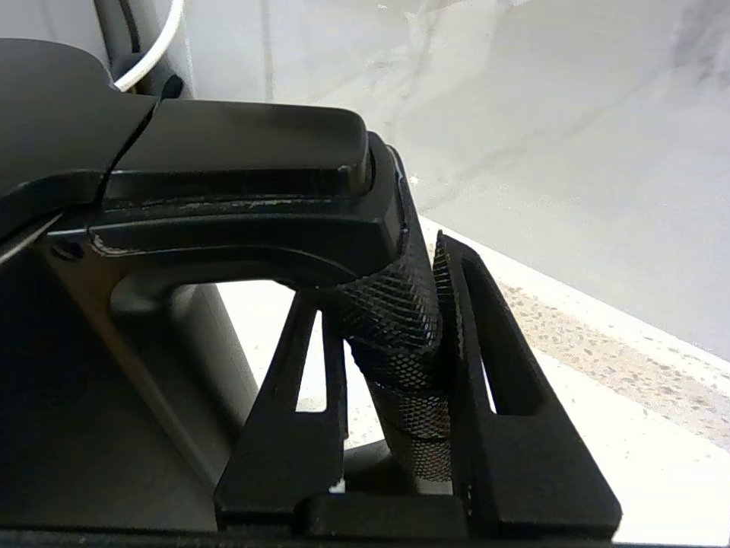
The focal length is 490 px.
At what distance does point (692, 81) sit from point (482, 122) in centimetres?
10.5

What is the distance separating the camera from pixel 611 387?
31.6 centimetres

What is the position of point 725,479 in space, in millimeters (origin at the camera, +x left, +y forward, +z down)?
(-204, 282, 116)

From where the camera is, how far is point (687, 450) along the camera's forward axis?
291mm

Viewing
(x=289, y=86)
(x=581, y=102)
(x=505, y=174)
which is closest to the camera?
(x=581, y=102)

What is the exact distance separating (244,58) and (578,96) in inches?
9.77

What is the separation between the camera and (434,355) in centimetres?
10.1

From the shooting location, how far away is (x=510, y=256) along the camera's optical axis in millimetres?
331

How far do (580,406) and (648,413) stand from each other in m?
0.04

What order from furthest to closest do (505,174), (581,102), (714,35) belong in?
(505,174) > (581,102) > (714,35)

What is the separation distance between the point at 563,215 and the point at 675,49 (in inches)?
3.96

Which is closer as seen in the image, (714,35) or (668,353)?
(714,35)

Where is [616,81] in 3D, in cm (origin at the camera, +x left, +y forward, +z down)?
(-12.3, 24.4, -9.4)

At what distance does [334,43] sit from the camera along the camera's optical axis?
328 millimetres

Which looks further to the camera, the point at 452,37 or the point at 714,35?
the point at 452,37

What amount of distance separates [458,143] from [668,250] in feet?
0.44

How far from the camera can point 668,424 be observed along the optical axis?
0.990ft

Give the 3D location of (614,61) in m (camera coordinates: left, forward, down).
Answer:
(-0.120, 0.240, -0.102)

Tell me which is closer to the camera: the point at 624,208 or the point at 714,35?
the point at 714,35

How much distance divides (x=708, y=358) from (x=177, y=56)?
1.471 feet

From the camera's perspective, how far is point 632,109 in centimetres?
24.7

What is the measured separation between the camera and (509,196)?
1.021 ft

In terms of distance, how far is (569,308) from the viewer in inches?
12.34
